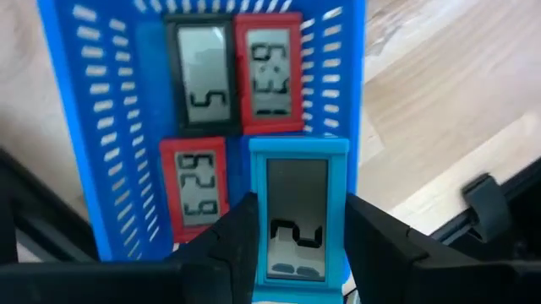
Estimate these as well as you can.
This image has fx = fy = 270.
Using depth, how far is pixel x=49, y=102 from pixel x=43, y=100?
0.3cm

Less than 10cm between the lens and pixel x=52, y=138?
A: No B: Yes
A

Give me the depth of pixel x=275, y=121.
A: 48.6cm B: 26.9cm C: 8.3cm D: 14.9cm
D

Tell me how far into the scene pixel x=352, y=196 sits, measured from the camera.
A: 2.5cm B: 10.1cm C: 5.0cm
B

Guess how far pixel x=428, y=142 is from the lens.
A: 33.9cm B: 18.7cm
B

